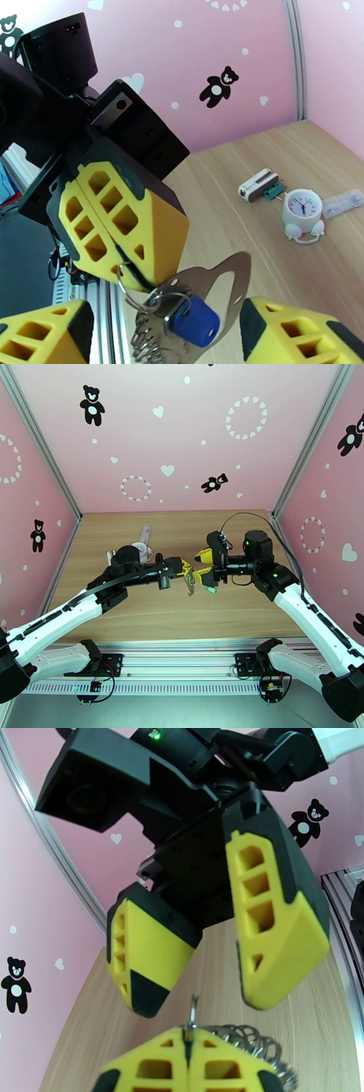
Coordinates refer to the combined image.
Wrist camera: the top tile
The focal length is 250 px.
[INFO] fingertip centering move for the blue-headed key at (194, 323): 0.011 meters right; 0.017 meters down.
